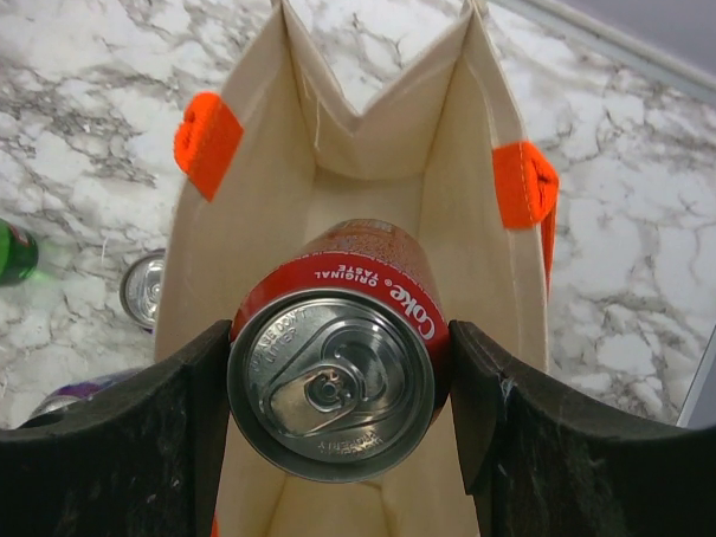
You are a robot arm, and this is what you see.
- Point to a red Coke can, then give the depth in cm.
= (334, 381), 12 centimeters
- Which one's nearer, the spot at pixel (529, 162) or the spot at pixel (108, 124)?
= spot at pixel (529, 162)
